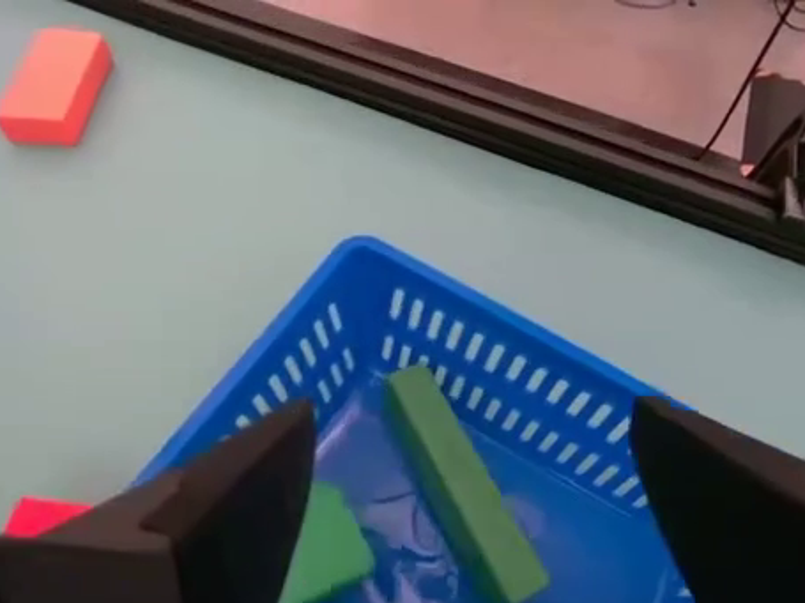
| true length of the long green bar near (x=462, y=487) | 2.9 inches |
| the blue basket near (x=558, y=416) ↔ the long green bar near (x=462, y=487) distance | 1.4 inches |
